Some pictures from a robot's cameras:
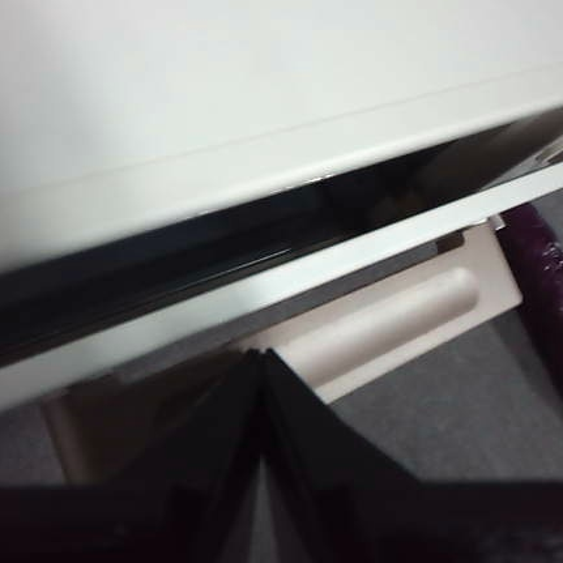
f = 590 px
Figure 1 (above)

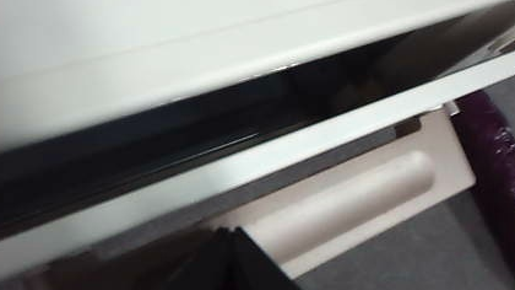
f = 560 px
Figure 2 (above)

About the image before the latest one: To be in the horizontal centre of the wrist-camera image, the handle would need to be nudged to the left.
